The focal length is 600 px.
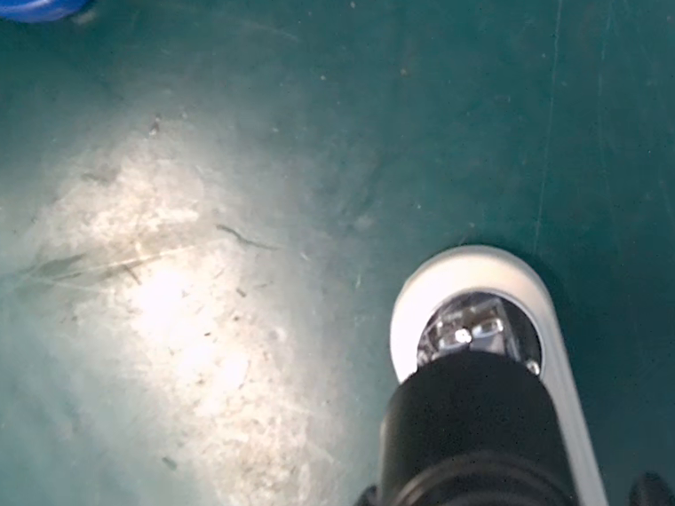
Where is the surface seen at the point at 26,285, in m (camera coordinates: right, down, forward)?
(-0.066, 0.005, 0.160)

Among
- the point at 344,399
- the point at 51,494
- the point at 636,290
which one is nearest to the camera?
the point at 636,290

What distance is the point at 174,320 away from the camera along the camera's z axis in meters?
0.154

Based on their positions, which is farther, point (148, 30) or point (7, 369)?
point (7, 369)

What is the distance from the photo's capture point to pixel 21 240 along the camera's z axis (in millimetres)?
159

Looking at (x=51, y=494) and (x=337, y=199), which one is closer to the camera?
(x=337, y=199)

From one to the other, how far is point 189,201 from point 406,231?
4.9cm

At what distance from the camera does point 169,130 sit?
0.146 meters

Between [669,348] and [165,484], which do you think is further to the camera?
[165,484]

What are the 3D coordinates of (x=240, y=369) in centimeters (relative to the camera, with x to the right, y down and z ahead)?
(-2.0, 2.4, 15.2)

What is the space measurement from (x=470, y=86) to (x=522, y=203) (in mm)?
27

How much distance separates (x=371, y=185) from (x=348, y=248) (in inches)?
0.57

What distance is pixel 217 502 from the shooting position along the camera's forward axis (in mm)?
160

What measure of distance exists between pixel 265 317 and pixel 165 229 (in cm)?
2.9

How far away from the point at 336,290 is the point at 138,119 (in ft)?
0.185

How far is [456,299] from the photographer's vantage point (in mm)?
126

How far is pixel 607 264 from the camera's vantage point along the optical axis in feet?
0.416

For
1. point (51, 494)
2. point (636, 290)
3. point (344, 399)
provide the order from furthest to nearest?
point (51, 494)
point (344, 399)
point (636, 290)

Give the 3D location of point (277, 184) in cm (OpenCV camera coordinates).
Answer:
(-1.2, -1.5, 14.2)

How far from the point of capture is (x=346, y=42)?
0.132m

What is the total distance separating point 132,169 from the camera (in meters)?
0.150

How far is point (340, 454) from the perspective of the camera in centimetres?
15.0
